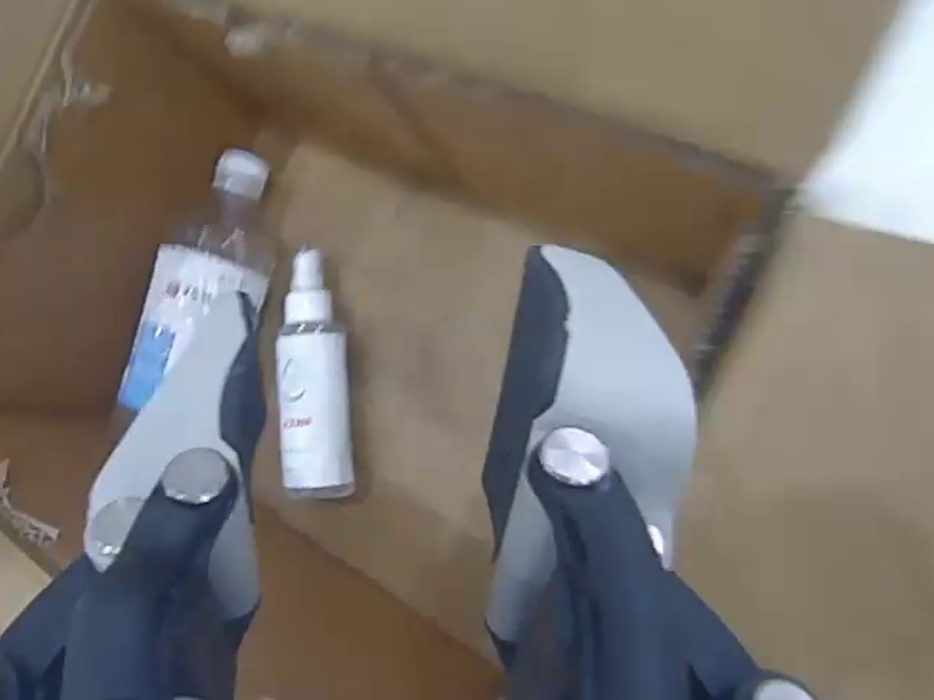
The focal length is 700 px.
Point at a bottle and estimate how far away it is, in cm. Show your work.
Position in the image: (310, 349)
Opposite edges: (303, 248), (319, 496)
Size in the image = √((319 - 303)² + (496 - 248)²) = 249 px
Real size ≈ 13.4 cm
Depth = focal length · real size / size in the image = 700 · 13.4 / 249 = 37.7 cm
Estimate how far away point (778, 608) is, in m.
0.17
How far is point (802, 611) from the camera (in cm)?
16.8
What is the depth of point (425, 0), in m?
0.23
